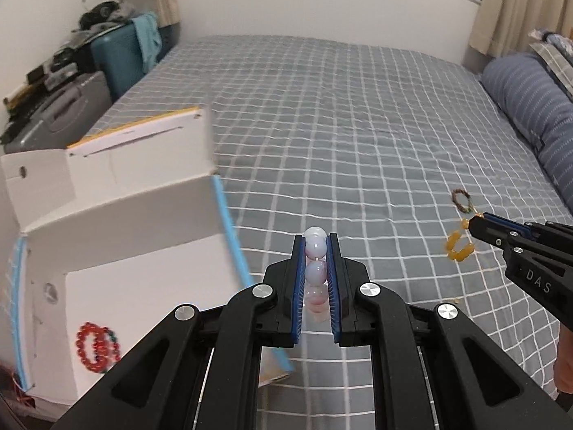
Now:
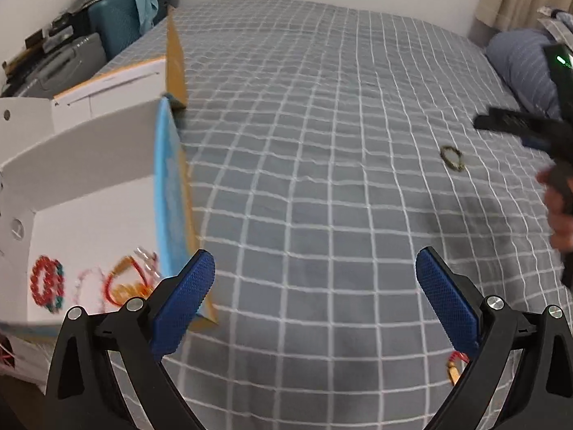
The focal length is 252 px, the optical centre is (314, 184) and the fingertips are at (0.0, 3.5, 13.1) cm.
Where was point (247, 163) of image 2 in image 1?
[290, 225]
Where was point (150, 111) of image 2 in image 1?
[203, 187]
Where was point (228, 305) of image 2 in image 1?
[298, 356]
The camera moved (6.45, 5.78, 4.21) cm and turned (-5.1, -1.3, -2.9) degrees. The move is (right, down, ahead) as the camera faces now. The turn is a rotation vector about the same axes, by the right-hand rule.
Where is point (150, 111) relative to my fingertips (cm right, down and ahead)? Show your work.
Same point in image 1: (203, 187)
Lens distortion: too large to triangulate
Depth ≈ 24.1 cm
Right of the camera ≈ -19.4 cm
Down from the camera ≈ -8.7 cm
Offset = (right, down, depth) - fingertips = (-19.4, -8.7, 24.1) - (0.0, 3.5, 13.1) = (-19.4, -12.2, 11.0) cm
If I closed now, would that point be between the fingertips? no
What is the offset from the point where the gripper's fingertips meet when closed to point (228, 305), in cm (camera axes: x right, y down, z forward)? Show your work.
Same point in image 1: (298, 356)
Lens distortion: too large to triangulate
Depth ≈ 22.2 cm
Right of the camera ≈ -8.6 cm
Down from the camera ≈ 12.1 cm
Offset = (right, down, depth) - fingertips = (-8.6, 12.1, 22.2) - (0.0, 3.5, 13.1) = (-8.6, 8.6, 9.1) cm
If I closed now, would that point be between the fingertips? no
